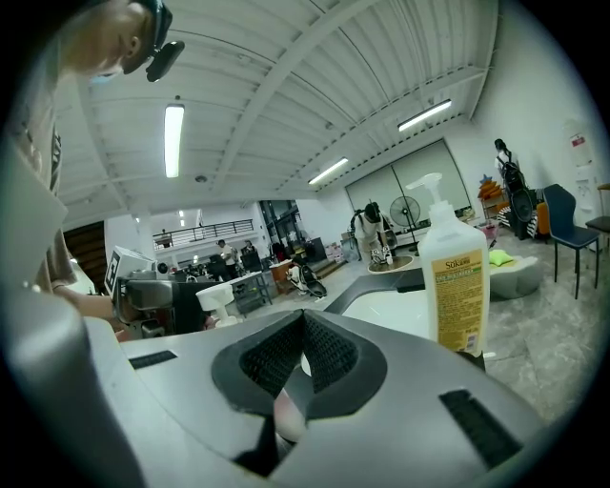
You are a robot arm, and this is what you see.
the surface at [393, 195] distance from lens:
3.8 m
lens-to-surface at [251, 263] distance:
3.6 m
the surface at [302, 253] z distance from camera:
5.1 m
